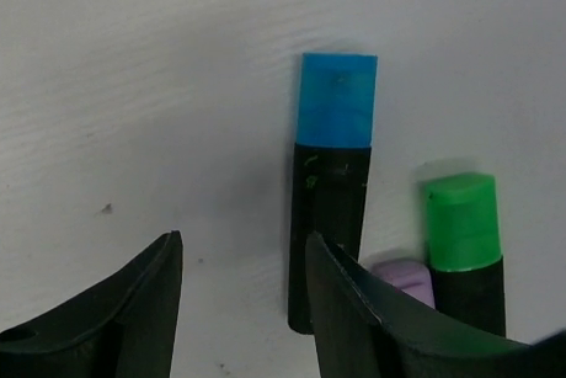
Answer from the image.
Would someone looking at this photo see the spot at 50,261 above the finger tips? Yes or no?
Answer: No.
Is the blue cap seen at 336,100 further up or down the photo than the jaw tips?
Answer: Up.
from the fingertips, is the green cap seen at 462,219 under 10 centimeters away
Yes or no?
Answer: Yes.
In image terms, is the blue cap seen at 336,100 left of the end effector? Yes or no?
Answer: No.
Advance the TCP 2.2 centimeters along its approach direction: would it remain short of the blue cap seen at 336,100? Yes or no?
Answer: Yes.
